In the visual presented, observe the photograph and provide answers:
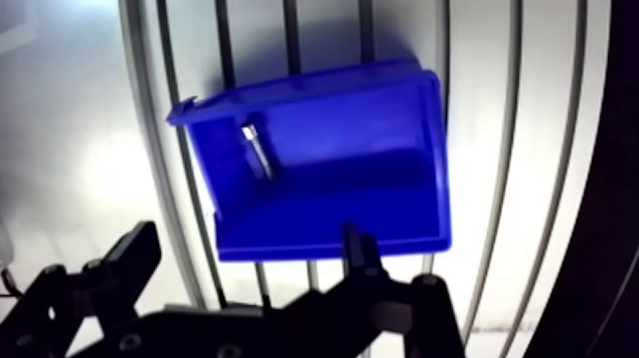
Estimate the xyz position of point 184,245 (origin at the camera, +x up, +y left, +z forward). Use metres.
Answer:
(-0.063, 0.130, 0.348)

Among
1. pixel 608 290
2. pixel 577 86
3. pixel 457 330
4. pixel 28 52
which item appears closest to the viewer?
pixel 457 330

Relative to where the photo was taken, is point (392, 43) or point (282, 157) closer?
point (392, 43)

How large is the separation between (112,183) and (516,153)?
34.2cm

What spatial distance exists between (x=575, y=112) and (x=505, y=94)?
0.199 feet

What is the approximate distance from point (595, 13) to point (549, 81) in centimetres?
6.3

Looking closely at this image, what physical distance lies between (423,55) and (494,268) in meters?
0.188

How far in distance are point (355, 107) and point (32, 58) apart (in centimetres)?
30.7

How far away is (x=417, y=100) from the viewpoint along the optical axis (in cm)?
24.5

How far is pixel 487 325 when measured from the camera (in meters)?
0.325

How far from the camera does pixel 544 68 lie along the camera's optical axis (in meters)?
0.218

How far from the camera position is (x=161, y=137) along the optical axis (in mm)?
300

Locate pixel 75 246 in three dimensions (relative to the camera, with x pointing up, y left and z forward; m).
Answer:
(-0.077, 0.286, 0.374)

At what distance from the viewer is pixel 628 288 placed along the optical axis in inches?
51.79

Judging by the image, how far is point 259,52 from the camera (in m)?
0.253

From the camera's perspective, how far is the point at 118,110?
28.0 centimetres

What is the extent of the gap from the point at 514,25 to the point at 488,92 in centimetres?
5.1

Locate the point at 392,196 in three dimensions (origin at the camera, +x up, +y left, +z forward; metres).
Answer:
(-0.012, -0.051, 0.264)

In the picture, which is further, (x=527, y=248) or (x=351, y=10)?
(x=527, y=248)

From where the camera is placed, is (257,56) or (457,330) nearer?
(457,330)

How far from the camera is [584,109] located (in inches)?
8.76

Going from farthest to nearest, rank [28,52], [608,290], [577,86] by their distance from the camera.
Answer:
[608,290] > [28,52] > [577,86]

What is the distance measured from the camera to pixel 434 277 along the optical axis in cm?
11.8
